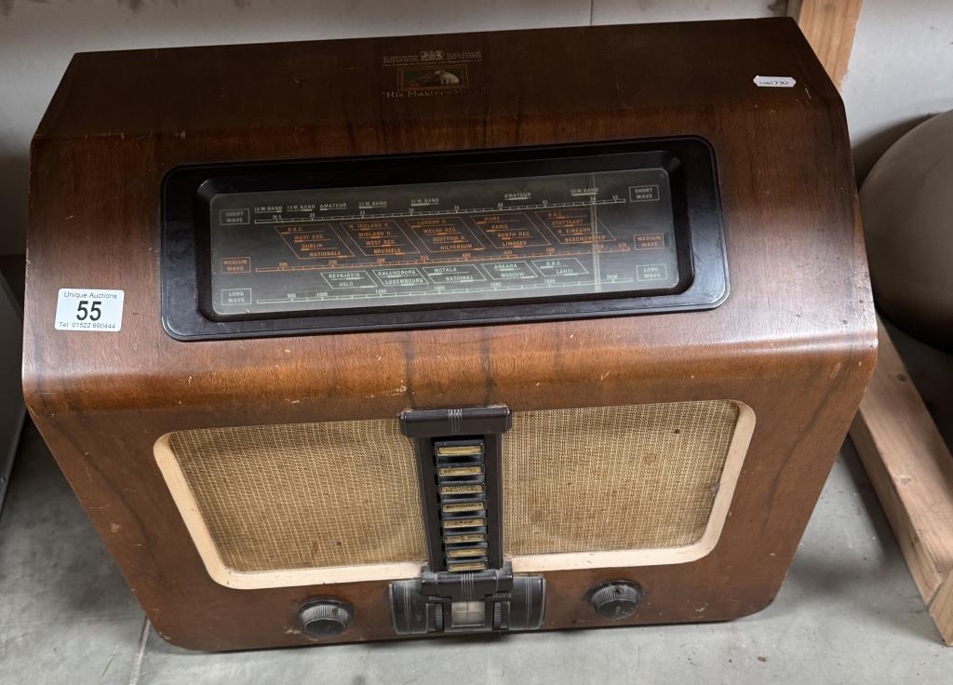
| distance from camera to the vintage hmv radio | 822 millimetres |
| sensor-to-point at column 736, row 132 distance | 838 millimetres |
| direct distance the vintage hmv radio seen at column 447, row 328–the speaker grille cloth seen at column 383, row 508 | 172 millimetres |
| the speaker grille cloth seen at column 383, row 508 depth value | 932 millimetres |
